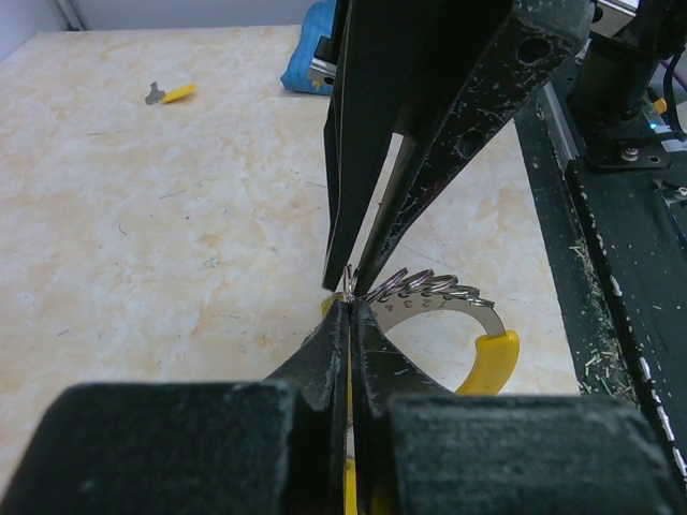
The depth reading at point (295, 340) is 11.5 inches.
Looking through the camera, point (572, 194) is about 15.0 inches away.
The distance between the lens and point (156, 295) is 12.8 inches.
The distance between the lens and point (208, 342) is 11.6 inches.
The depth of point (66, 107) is 20.2 inches.
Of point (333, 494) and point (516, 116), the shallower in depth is point (333, 494).
